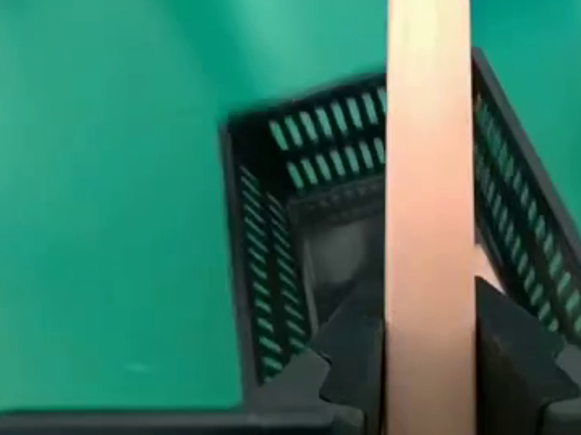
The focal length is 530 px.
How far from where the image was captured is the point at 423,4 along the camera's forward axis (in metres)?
0.089

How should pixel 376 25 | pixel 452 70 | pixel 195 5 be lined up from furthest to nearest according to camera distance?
pixel 195 5 → pixel 376 25 → pixel 452 70

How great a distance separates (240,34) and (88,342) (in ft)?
0.644

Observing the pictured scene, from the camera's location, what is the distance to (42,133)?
12.75 inches

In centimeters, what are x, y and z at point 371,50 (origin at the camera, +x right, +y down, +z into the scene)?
(4.6, -9.4, 29.0)

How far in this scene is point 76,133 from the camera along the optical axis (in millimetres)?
317

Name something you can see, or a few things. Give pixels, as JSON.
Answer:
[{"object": "mesh tray", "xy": [277, 225]}]

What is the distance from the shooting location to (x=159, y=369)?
22.4cm

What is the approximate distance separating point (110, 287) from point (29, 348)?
4.2cm

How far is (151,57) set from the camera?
33.7 centimetres

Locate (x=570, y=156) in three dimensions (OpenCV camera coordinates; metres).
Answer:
(0.127, -0.028, 0.222)

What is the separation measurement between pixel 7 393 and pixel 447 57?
0.234 meters

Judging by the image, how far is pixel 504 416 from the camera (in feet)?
0.211

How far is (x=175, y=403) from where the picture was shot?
0.704ft

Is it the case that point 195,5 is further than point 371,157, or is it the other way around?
point 195,5

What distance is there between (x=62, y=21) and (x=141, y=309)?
0.245m

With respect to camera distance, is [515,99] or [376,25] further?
[376,25]

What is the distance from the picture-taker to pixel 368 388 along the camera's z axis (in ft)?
0.204
